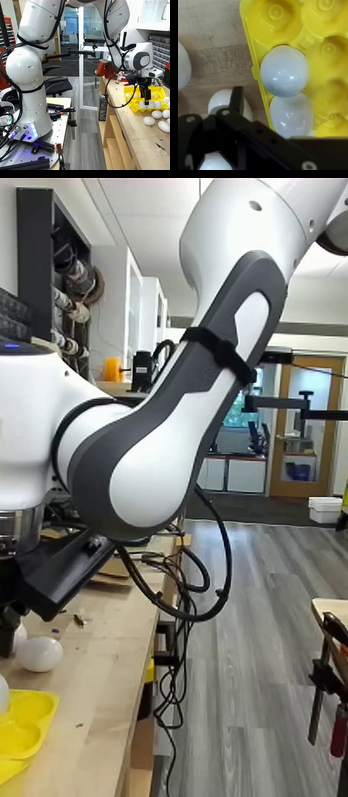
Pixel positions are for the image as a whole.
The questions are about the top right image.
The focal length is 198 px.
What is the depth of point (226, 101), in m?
0.21
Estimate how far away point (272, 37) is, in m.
0.19
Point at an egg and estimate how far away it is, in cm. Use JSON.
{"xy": [292, 115], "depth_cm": 18.6}
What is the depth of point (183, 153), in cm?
8.4
